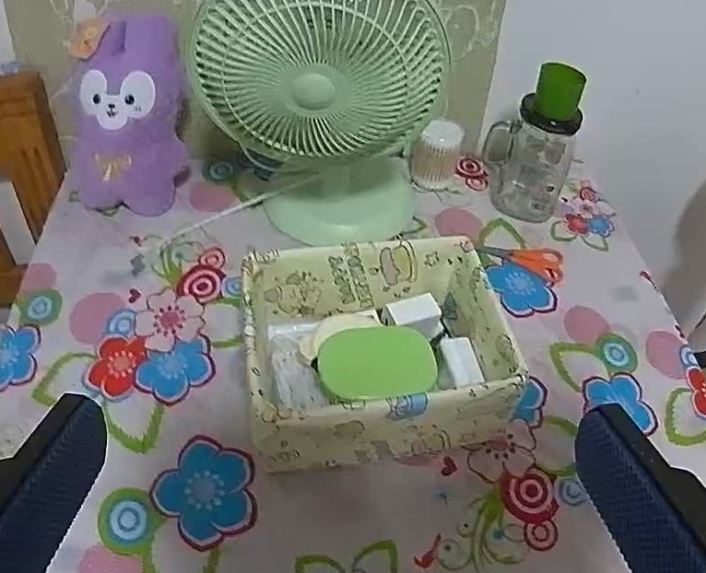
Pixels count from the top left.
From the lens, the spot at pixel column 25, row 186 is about 0.650 meters away.
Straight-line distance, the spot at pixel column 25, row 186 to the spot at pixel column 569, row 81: 0.676 meters.
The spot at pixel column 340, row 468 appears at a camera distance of 0.441 meters.
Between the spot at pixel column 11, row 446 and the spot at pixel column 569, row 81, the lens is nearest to the spot at pixel column 11, row 446.
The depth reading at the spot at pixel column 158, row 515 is 0.397 meters.
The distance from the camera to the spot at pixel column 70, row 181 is 0.655 meters.
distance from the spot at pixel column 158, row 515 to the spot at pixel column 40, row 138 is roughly 0.474 meters
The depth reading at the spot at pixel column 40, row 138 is 0.602 meters.
